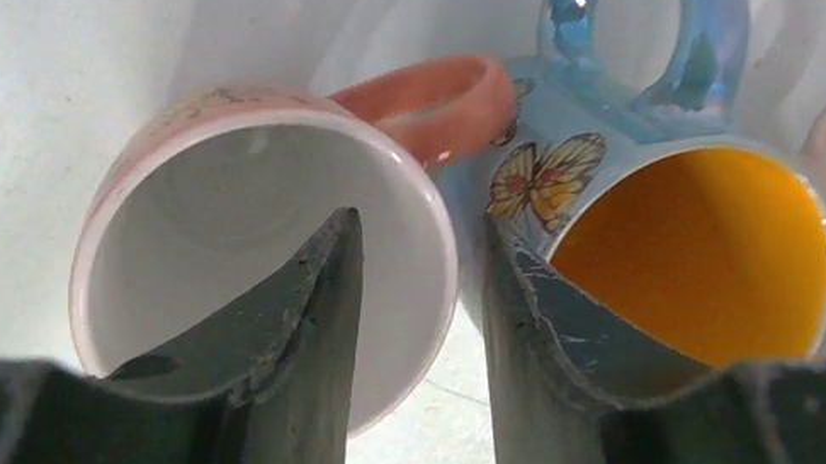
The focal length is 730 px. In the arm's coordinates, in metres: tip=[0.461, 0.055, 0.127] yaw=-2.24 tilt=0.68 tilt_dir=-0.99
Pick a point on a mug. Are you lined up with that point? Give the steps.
Mug: at (264, 155)
Where the gripper would land if it went straight down: (411, 220)
Error right in the picture ≈ -0.027 m
Error up in the picture ≈ -0.008 m (measured in the arm's xy plane; from this camera angle, the point appears above the landing spot)
Picture right, in the arm's axes = (cos(yaw), sin(yaw)) = (cos(-2.24), sin(-2.24)) = (-0.620, -0.784)
Picture up, in the arm's axes = (-sin(yaw), cos(yaw)) = (0.784, -0.620)
Move = error right · picture right + error up · picture up = -0.027 · (-0.620, -0.784) + (-0.008) · (0.784, -0.620) = (0.010, 0.026) m
New position = tip + move = (0.461, 0.055) + (0.010, 0.026) = (0.471, 0.081) m
Length of the move = √(0.010² + 0.026²) = 0.028 m
Lined up (within 0.02 m)? 0.028 ≥ 0.02, so no
